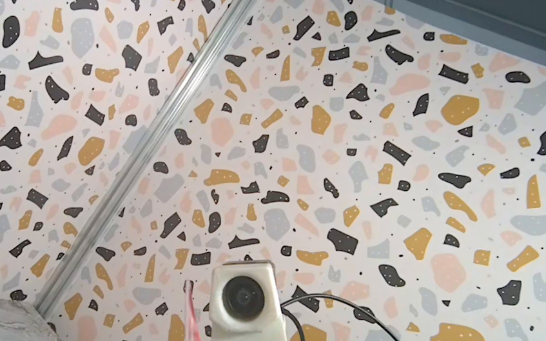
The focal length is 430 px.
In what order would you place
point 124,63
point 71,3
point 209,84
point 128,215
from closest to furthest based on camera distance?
point 71,3, point 124,63, point 128,215, point 209,84

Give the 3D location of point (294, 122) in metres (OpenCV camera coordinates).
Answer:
(0.034, -0.087, 0.931)

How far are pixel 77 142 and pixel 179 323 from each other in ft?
1.267

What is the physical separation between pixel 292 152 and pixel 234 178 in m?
0.125

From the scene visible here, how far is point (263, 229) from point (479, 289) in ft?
1.218

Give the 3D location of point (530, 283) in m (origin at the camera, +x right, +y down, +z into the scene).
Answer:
(0.399, 0.173, 0.786)

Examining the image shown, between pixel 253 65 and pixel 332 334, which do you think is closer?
pixel 332 334

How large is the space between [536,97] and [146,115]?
72.7 centimetres

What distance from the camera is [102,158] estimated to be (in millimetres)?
844

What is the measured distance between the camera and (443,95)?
3.033 feet

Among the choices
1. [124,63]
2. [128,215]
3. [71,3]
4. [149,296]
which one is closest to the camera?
[71,3]

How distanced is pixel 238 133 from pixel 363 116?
25.0cm

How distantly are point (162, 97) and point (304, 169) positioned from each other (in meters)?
0.333

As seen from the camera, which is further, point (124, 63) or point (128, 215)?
point (128, 215)

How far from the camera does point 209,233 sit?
87.7 cm

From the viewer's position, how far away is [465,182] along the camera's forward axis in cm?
86.0

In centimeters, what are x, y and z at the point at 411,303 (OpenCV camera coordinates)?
(22.6, 21.6, 79.7)

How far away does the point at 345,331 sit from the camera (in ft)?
2.602

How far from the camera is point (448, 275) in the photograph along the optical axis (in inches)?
31.73

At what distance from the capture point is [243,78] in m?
0.969

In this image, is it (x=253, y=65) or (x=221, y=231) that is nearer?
(x=221, y=231)

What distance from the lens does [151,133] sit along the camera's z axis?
0.934 metres

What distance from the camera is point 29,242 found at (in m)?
0.766
